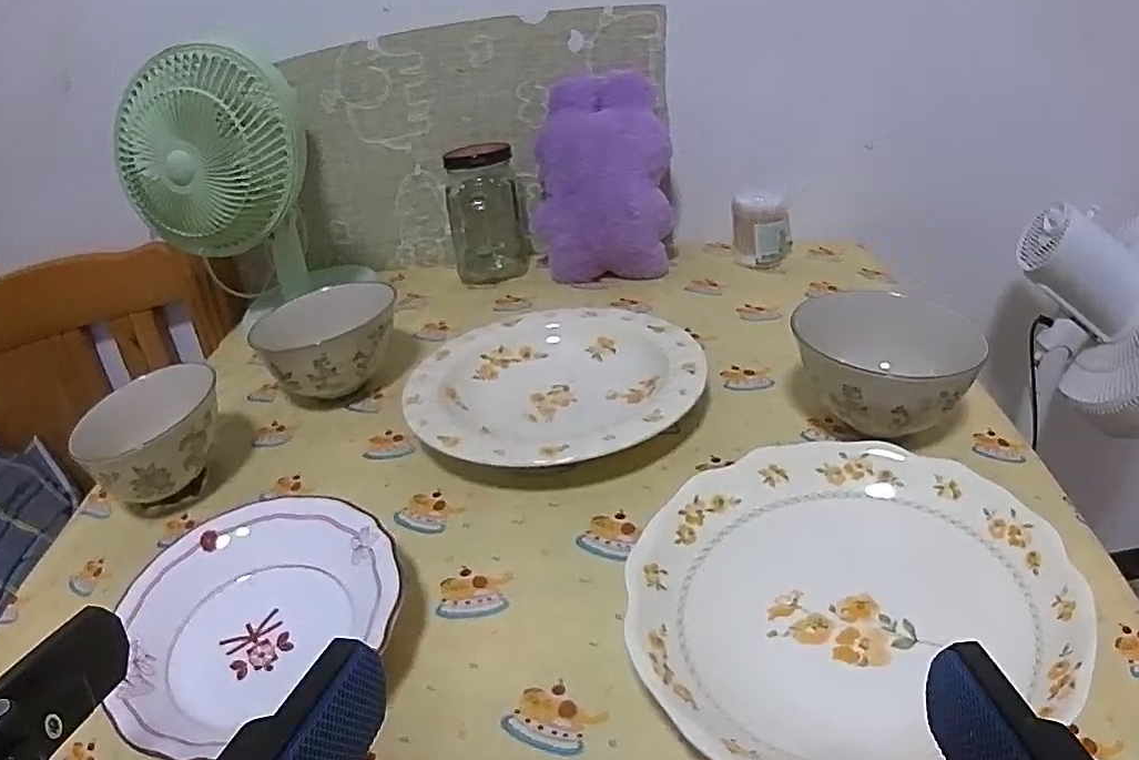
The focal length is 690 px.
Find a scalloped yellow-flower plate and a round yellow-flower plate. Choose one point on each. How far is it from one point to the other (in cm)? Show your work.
Scalloped yellow-flower plate: at (855, 617), depth ≈ 30.3 cm
Round yellow-flower plate: at (556, 386), depth ≈ 49.1 cm
Offset across the image ≈ 20.7 cm
Depth offset = 49.1 − 30.3 = 18.8 cm
Distance = √(offset across the image² + depth offset²) = √(20.7² + 18.8²) = 28.0 cm
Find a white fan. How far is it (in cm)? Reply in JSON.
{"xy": [1132, 316], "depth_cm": 60.6}
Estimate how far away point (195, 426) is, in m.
0.374
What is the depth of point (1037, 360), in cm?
69.6
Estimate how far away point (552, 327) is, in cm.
52.2
